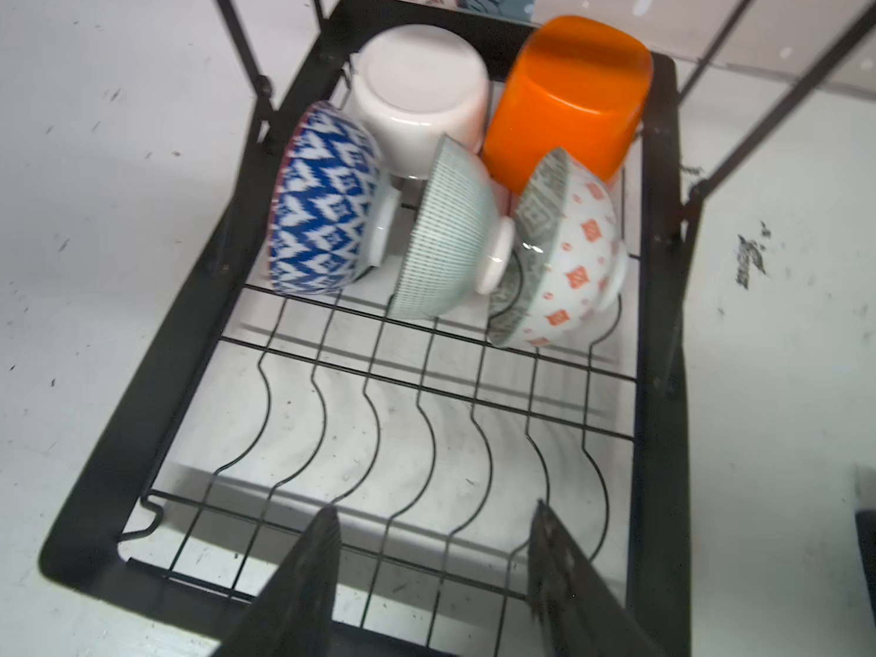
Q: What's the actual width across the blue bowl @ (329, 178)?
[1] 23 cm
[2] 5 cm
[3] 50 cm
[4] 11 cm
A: [2]
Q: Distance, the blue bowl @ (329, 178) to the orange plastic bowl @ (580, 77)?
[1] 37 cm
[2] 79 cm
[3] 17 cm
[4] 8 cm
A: [3]
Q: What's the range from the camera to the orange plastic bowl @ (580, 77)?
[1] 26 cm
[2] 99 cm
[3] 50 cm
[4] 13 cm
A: [1]
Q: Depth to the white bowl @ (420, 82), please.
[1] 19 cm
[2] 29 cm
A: [2]
